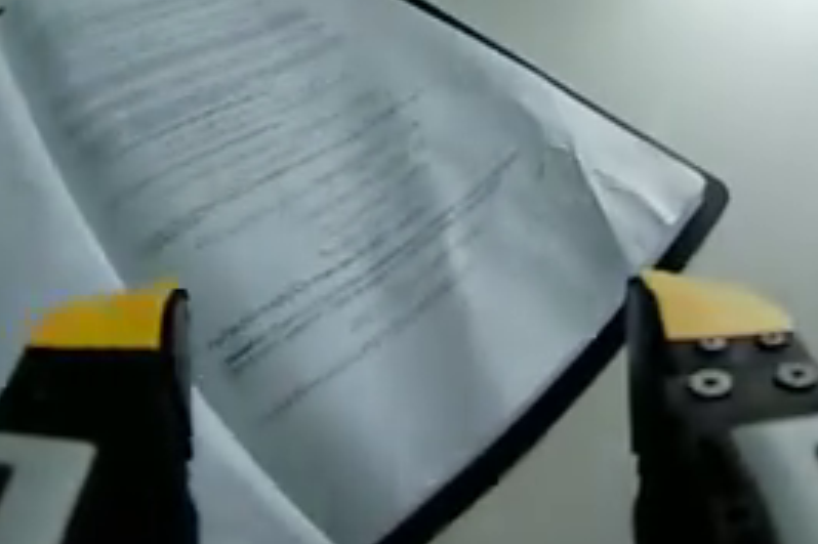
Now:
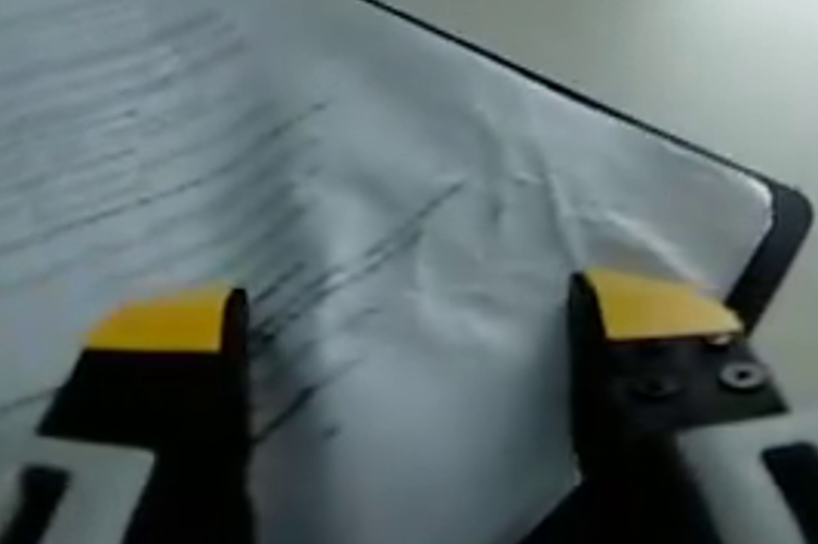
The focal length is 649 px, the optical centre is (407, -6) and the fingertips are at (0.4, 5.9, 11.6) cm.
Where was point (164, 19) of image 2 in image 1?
[266, 13]
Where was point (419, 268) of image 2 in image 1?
[484, 240]
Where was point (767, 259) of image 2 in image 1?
[698, 227]
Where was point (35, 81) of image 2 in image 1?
[173, 63]
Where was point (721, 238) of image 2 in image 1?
[674, 212]
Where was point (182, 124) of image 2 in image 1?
[308, 107]
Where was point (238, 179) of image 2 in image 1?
[353, 152]
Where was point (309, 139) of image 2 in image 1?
[411, 123]
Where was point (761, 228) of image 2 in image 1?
[693, 208]
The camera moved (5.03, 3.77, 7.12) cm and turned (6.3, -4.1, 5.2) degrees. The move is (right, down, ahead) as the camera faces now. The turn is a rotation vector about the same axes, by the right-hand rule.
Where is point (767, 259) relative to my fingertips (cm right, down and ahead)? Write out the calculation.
Same point in image 1: (698, 227)
Lens distortion: too large to triangulate
Depth ~ 12.8 cm
Right of the camera ~ 8.6 cm
Down from the camera ~ 6.3 cm
Offset = (right, down, depth) - fingertips = (8.6, 6.3, 12.8) - (0.4, 5.9, 11.6) = (8.2, 0.4, 1.2) cm
Is that point where the fingertips would close? no
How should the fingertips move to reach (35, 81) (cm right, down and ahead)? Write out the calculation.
Same point in image 1: (173, 63)
Lens distortion: too large to triangulate
Depth ~ 19.4 cm
Right of the camera ~ -12.7 cm
Down from the camera ~ 3.0 cm
Offset = (right, down, depth) - fingertips = (-12.7, 3.0, 19.4) - (0.4, 5.9, 11.6) = (-13.1, -2.9, 7.8) cm
Is that point where the fingertips would close? no
